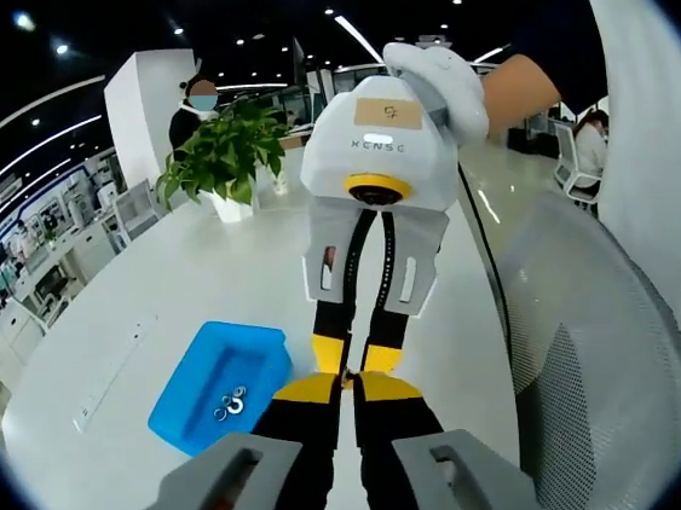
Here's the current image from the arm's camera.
How far is pixel <139, 259> to pixel <234, 352>? Give it in centimetres. Round it. Tell me briefly.
Answer:
About 62 cm apart.
Distance between pixel <155, 157> and pixel <169, 106> please
Give it in centimetres. Round it. Tell me briefly.
Answer:
Roughly 71 cm in a straight line.
Is pixel <506, 358> more remote from the camera than pixel <224, 120>? (yes/no)
Answer:
No
